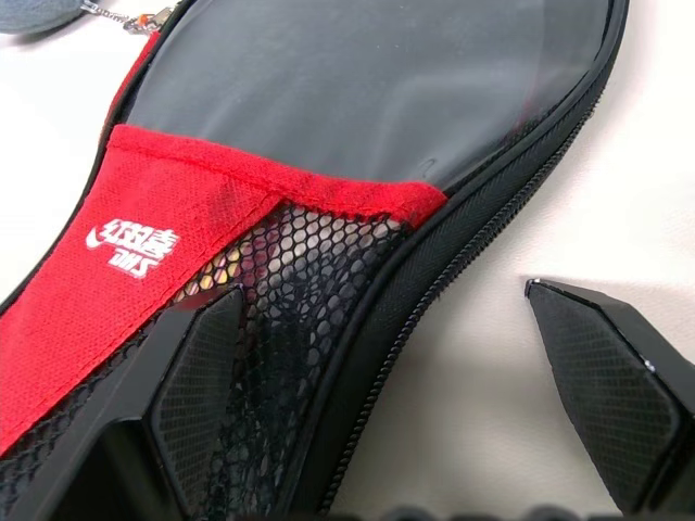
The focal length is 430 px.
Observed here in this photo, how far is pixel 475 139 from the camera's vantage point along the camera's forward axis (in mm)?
108

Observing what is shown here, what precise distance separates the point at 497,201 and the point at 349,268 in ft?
0.131

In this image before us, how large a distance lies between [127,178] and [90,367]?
0.207ft

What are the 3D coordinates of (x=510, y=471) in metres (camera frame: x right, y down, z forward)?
(0.036, 0.045, 0.090)

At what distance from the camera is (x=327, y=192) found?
10.7 centimetres

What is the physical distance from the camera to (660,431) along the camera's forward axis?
0.201 feet

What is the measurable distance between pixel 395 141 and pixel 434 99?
0.017 metres

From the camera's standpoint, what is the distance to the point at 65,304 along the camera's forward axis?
12.1cm

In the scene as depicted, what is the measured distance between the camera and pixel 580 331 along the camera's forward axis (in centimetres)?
8.1

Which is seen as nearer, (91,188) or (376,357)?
(376,357)

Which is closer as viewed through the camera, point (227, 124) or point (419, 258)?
point (419, 258)

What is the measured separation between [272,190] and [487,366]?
6.9 cm

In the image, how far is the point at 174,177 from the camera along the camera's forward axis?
0.428 ft

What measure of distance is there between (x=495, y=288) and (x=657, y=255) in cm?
3.7

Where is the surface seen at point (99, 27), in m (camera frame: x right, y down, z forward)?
(-0.135, -0.127, 0.236)

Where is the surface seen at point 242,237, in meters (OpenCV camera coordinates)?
(-0.026, -0.005, 0.111)

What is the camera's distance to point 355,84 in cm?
13.1

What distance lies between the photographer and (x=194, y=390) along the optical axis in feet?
0.234

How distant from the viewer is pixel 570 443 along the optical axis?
9.0cm
